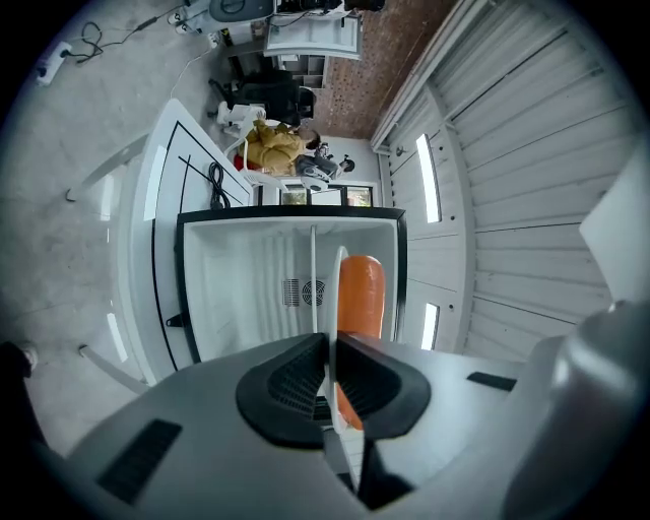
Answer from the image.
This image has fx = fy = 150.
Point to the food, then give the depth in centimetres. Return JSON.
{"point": [361, 296], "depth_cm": 12}
